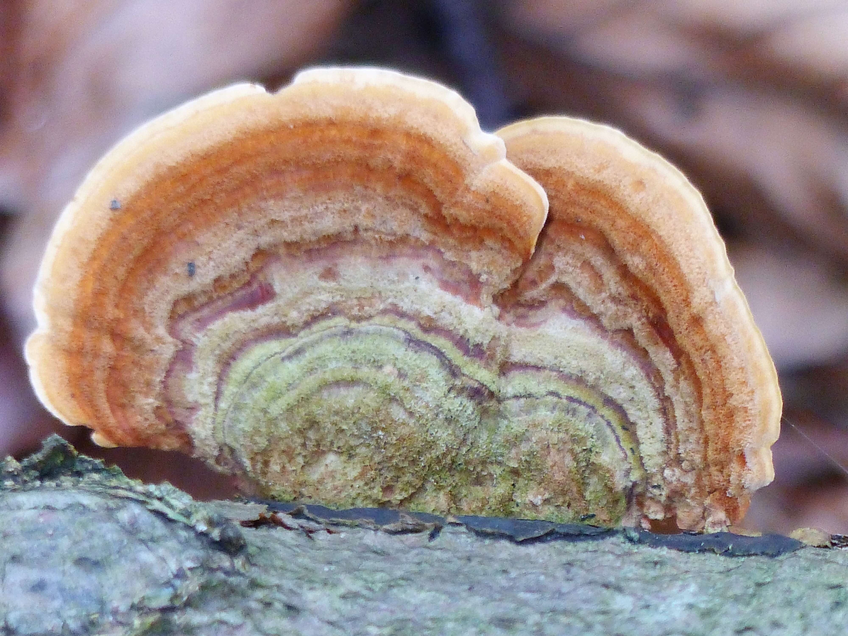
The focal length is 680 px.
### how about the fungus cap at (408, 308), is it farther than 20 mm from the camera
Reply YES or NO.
YES

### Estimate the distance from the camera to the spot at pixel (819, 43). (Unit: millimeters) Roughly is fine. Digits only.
50

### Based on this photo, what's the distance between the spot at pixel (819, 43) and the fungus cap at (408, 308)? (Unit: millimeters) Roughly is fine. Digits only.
37

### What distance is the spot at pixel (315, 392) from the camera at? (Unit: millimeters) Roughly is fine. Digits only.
45

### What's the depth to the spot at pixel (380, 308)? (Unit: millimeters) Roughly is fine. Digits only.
46

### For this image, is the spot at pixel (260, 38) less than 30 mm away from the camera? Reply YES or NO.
NO

